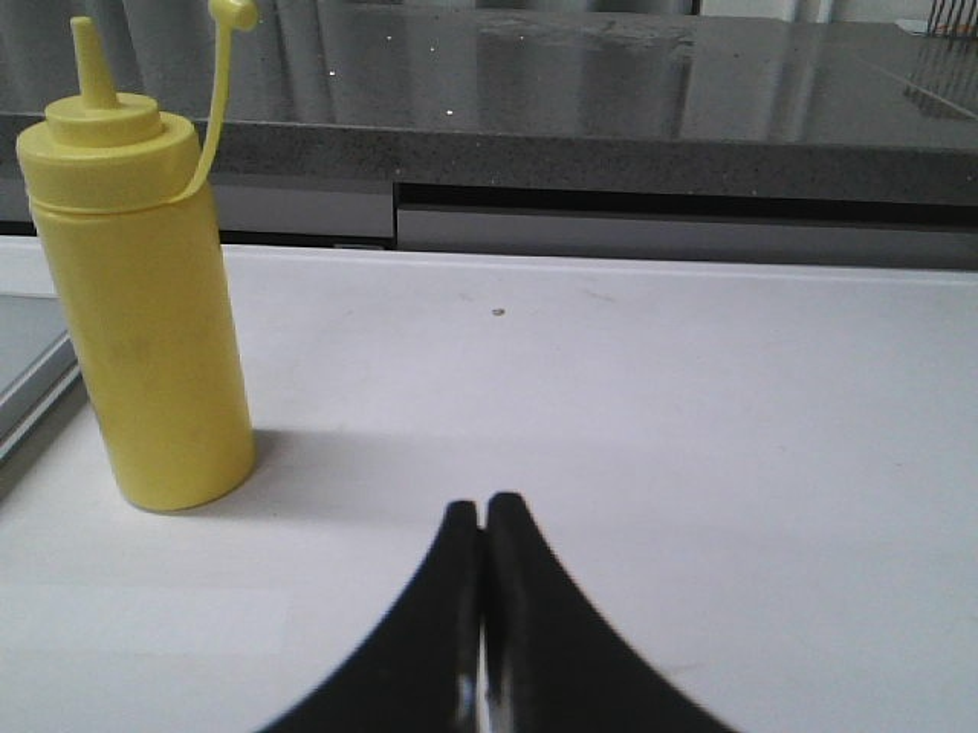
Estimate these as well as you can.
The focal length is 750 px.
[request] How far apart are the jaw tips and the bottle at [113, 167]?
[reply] 21.0 cm
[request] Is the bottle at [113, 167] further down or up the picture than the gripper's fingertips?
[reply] up
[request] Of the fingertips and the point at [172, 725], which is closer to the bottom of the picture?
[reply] the point at [172, 725]
